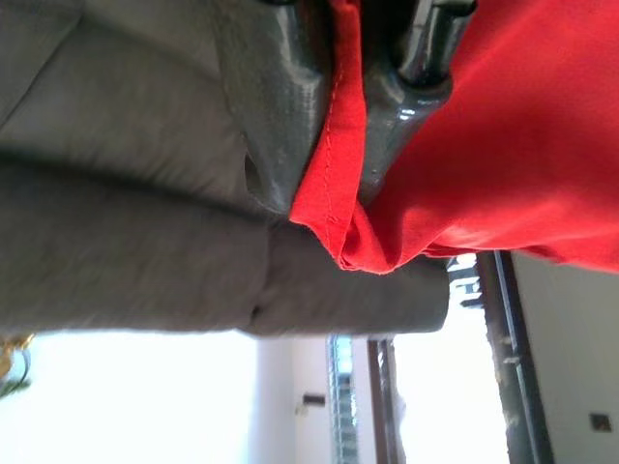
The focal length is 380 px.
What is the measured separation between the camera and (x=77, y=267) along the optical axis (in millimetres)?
484

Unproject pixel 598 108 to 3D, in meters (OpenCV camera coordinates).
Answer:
(0.075, -0.032, 0.100)

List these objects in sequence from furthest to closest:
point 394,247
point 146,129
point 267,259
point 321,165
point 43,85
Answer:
point 267,259, point 146,129, point 43,85, point 394,247, point 321,165

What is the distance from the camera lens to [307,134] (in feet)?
0.19

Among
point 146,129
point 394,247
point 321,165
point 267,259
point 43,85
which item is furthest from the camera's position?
point 267,259

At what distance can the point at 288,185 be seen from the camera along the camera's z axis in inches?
2.61

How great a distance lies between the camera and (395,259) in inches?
3.45

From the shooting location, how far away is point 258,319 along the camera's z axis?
0.76 meters

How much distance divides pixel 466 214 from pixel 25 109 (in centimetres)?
55.2

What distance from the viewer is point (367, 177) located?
6.6 centimetres

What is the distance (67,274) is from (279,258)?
364mm

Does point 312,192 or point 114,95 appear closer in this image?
point 312,192

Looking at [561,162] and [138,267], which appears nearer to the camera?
[561,162]

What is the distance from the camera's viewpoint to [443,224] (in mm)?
92

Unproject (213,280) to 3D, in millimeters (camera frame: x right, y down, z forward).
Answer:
(-159, 82, 622)

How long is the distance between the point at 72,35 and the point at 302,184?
562mm

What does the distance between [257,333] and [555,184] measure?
2.379 feet

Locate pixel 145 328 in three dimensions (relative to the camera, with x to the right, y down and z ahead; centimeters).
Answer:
(-25.3, 15.0, 58.3)

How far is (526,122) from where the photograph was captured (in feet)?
0.33

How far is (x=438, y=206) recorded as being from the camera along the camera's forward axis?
9.2 centimetres

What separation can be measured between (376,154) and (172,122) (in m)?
0.58

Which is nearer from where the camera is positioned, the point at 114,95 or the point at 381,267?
the point at 381,267

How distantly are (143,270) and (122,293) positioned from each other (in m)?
0.04
